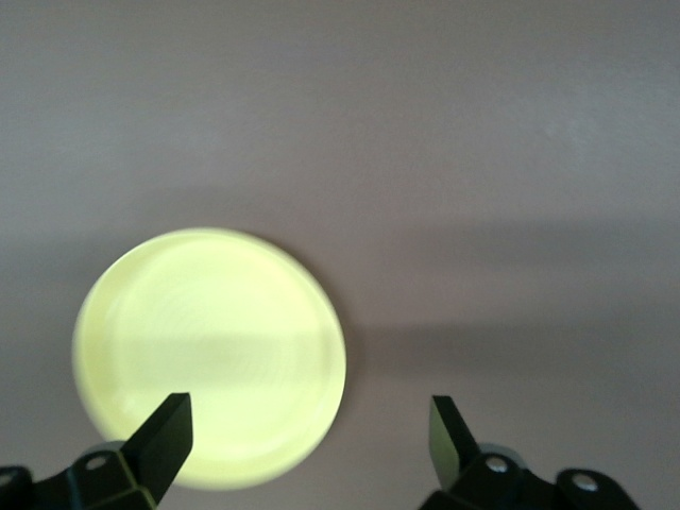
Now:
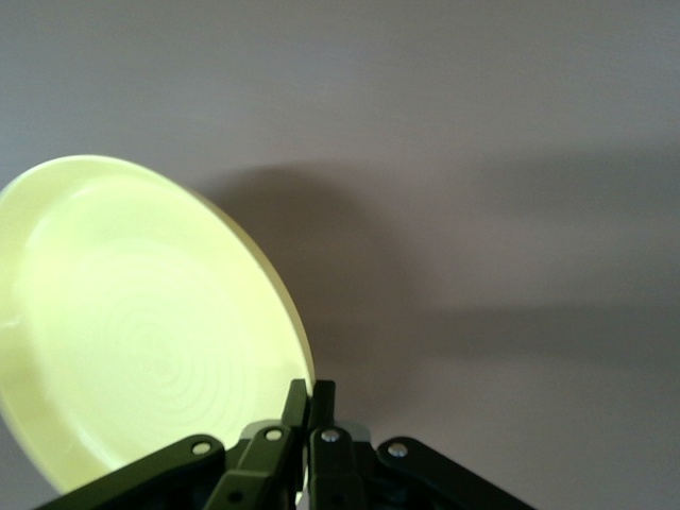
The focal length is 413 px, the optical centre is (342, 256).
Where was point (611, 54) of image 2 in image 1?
[388, 130]
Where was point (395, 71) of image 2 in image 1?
[237, 127]
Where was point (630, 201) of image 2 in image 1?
[408, 234]
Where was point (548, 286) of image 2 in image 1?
[355, 298]
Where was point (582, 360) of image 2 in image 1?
[383, 358]
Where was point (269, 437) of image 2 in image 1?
on the gripper
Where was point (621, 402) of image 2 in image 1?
[413, 391]
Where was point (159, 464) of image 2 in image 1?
on the gripper
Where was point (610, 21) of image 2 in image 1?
[385, 108]
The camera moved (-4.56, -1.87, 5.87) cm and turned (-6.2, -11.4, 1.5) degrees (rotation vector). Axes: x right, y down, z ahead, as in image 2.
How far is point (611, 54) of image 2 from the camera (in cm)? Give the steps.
Same point in image 1: (388, 130)
Lens distortion: small
Without the rotation = (388, 130) rotated by (6.2, 11.4, -1.5) degrees = (474, 70)
Parallax in x = 474 - 611 = -137 px
Pixels from centre = 474 - 342 = 132 px
Depth = (focal length * move right - pixels from centre * move ahead) / parallax = (413 * (-4.56) - 132 * 5.87) / (-137) = (-1883.28 - 774.84) / (-137) = -2658.12 / (-137) = 19.4 cm
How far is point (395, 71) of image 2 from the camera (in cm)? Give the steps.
Same point in image 1: (237, 127)
Lens distortion: small
Without the rotation = (237, 127) rotated by (6.2, 11.4, -1.5) degrees = (315, 83)
Parallax in x = 315 - 395 = -80 px
Pixels from centre = 315 - 342 = -27 px
Depth = (focal length * move right - pixels from centre * move ahead) / parallax = (413 * (-4.56) - (-27) * 5.87) / (-80) = (-1883.28 - (-158.49)) / (-80) = -1724.79 / (-80) = 21.6 cm
